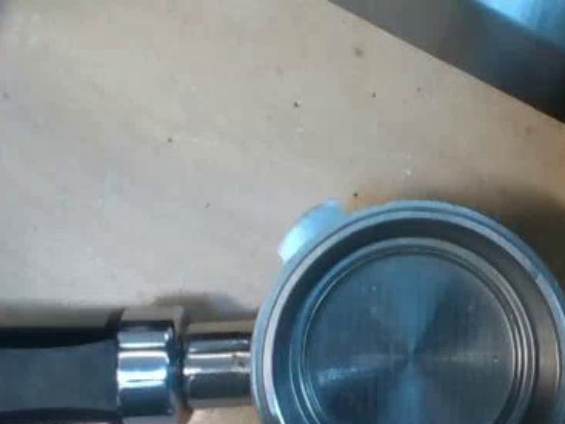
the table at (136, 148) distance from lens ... 21.9 cm
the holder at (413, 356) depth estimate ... 18.3 cm
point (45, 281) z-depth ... 22.1 cm
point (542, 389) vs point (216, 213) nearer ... point (542, 389)
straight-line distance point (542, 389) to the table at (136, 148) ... 10.6 cm
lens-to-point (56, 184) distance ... 22.2 cm
